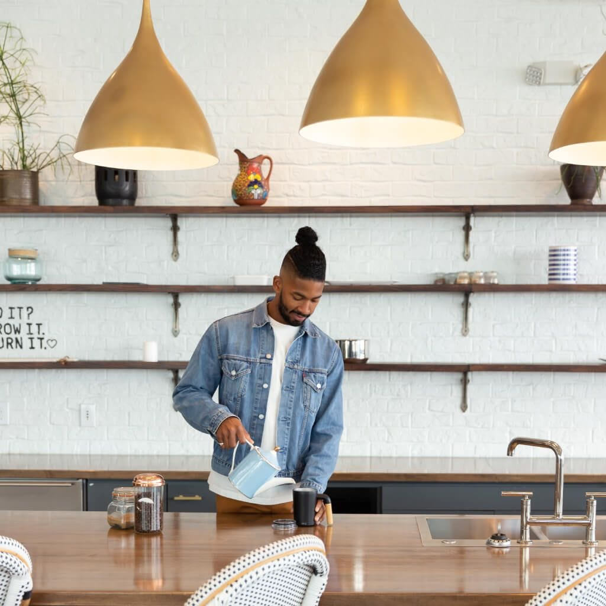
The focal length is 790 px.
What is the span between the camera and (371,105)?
1.78 metres

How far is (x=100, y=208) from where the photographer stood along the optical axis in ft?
12.8

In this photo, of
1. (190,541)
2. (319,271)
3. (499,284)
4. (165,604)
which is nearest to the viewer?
(165,604)

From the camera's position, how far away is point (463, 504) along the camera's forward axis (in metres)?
3.45

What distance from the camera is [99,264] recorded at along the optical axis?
4082 millimetres

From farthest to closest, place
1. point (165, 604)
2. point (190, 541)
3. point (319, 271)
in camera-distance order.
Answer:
point (319, 271) > point (190, 541) > point (165, 604)

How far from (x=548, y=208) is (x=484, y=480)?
136 cm

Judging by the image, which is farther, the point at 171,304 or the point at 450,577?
the point at 171,304

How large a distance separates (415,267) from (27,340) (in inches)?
80.1

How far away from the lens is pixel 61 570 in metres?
1.78

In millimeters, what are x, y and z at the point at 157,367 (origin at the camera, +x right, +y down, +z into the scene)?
(-714, 316, 3879)

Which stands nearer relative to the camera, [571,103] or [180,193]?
[571,103]

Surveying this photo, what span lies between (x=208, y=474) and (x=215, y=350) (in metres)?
1.21

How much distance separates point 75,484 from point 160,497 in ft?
5.10

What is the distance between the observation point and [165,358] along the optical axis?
160 inches

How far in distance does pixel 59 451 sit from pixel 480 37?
304 cm

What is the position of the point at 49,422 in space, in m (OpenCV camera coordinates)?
(-1.31, 0.62, 4.08)

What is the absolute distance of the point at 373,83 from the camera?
1788mm

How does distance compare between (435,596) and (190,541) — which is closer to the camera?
(435,596)

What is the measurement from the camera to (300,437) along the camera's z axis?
2449 mm

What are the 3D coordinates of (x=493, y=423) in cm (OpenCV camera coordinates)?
(97, 62, 404)

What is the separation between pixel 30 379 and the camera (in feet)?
13.4

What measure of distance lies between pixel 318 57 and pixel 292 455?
2386 millimetres
